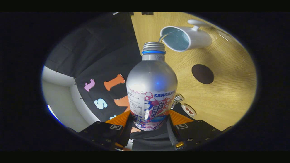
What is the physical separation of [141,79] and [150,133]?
101.3 centimetres

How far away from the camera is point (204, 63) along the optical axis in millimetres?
148

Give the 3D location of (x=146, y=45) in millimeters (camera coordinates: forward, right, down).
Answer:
(79, 0, -55)

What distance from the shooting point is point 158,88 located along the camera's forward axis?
2.75 inches

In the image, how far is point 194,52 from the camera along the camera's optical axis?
0.156 meters

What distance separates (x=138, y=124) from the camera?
11.2 cm

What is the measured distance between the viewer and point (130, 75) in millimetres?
81

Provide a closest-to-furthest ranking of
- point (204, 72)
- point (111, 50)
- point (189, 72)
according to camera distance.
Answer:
1. point (204, 72)
2. point (189, 72)
3. point (111, 50)

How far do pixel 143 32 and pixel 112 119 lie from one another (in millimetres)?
412

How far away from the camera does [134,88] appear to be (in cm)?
7.5

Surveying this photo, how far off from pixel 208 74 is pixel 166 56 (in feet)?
0.683

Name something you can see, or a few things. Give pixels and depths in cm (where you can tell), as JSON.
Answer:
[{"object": "round dark brown coaster", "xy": [203, 73], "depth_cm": 17.7}, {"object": "silver metal bottle", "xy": [151, 83], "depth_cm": 6.9}, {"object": "white cup", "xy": [185, 37]}, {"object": "wooden table", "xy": [226, 90]}]

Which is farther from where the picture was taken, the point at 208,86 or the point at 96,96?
the point at 96,96

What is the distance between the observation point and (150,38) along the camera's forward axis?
28.1 centimetres

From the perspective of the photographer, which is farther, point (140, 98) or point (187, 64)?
point (187, 64)

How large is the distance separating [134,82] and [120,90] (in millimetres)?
784

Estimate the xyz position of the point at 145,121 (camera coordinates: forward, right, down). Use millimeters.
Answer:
(97, -1, 63)

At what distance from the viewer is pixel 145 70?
0.073 m
